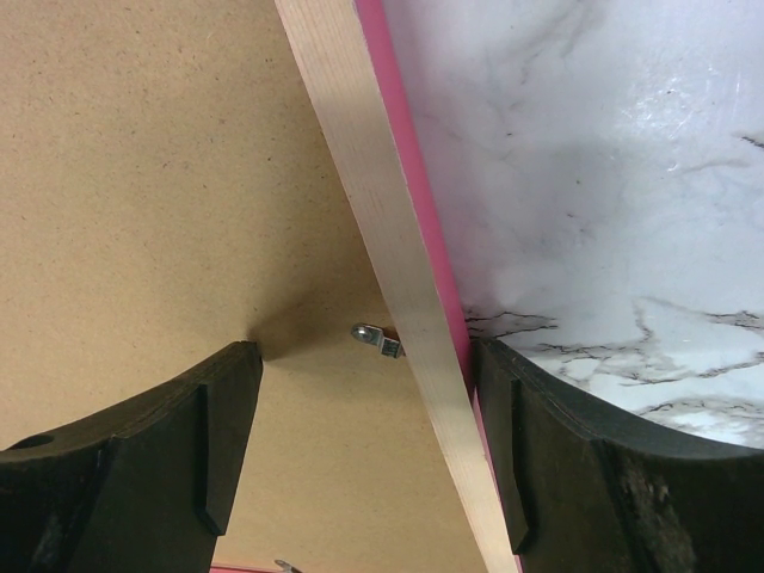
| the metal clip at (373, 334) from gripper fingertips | 0.7 cm. |
